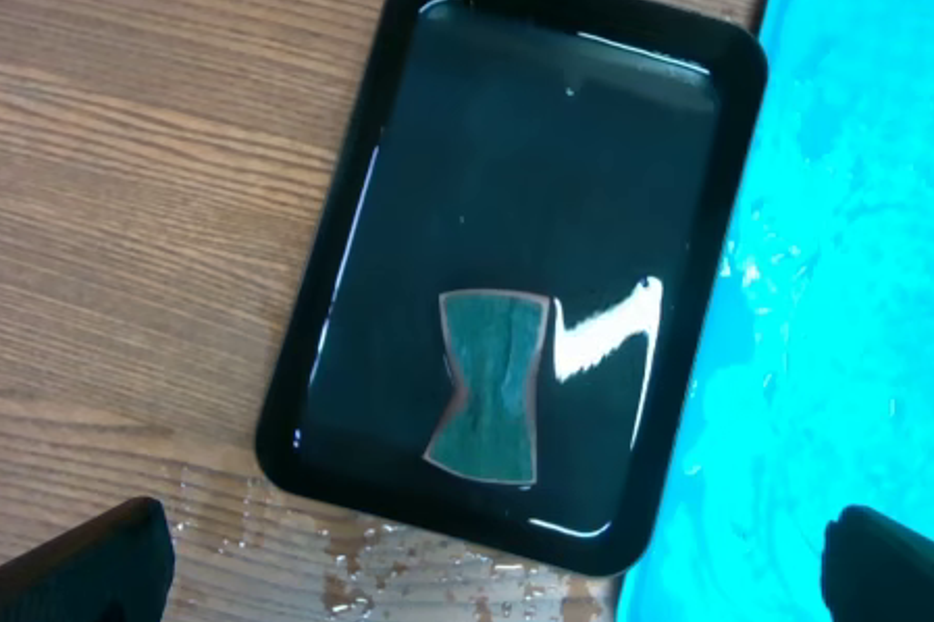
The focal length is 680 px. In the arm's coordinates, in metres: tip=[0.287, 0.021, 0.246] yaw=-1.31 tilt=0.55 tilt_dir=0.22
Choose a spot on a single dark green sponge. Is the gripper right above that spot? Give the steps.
Single dark green sponge: at (491, 383)
Where the gripper would land: (483, 414)
Offset right in the picture ≈ 0.004 m
Offset up in the picture ≈ 0.014 m
Picture right, in the arm's axes = (cos(yaw), sin(yaw)) = (cos(-1.31), sin(-1.31)) = (0.258, -0.966)
Picture up, in the arm's axes = (-sin(yaw), cos(yaw)) = (0.966, 0.258)
Move = offset right * picture right + offset up * picture up = 0.004 * (0.258, -0.966) + 0.014 * (0.966, 0.258) = (0.015, 0.000) m
Goal = tip + move = (0.287, 0.021) + (0.015, 0.000) = (0.302, 0.021) m
Distance to move = sqrt(0.015^2 + 0.000^2) = 0.015 m
Lined up (within 0.02 m)? 0.015 < 0.02, so yes
